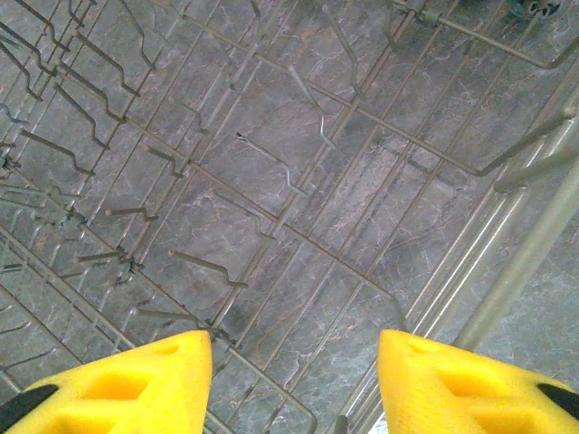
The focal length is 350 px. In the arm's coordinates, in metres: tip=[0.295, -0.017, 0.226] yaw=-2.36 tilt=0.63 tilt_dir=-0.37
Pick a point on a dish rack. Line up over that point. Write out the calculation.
Dish rack: pixel (271, 181)
Going straight down, the gripper lands at: (366, 285)
Gap right in the picture ≈ -0.084 m
Gap up in the picture ≈ 0.093 m
Picture right, in the arm's axes = (cos(yaw), sin(yaw)) = (cos(-2.36), sin(-2.36)) = (-0.710, -0.704)
Picture up, in the arm's axes = (-sin(yaw), cos(yaw)) = (0.704, -0.710)
Move = gap right × picture right + gap up × picture up = -0.084 × (-0.710, -0.704) + 0.093 × (0.704, -0.710) = (0.125, -0.007) m
New position = tip + move = (0.295, -0.017) + (0.125, -0.007) = (0.420, -0.024) m
Length of the move = √(0.125² + (-0.007)²) = 0.125 m
Lined up before the move (within 0.02 m)? 0.125 ≥ 0.02, so no
